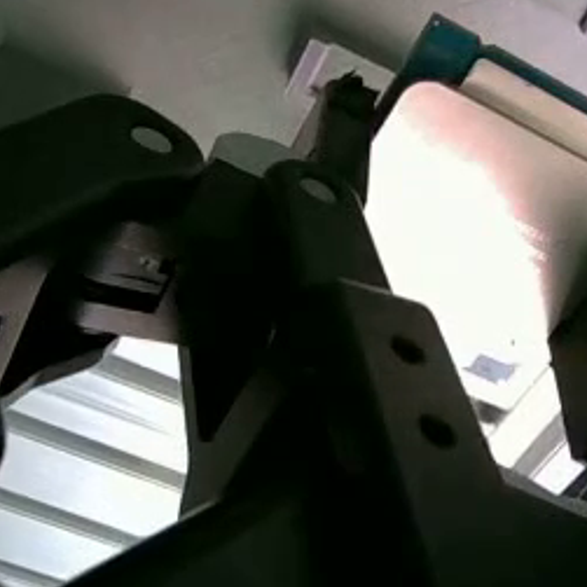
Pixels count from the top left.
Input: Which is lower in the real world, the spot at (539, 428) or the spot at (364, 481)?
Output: the spot at (539, 428)
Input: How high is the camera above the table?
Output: 0.21m
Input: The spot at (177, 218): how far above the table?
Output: 0.12m
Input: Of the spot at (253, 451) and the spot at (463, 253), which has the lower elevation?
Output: the spot at (463, 253)
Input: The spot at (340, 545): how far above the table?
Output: 0.17m
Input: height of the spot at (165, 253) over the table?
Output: 0.13m
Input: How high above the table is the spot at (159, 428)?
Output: 0.00m
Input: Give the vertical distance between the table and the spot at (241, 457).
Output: 0.15m
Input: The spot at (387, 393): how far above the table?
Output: 0.15m
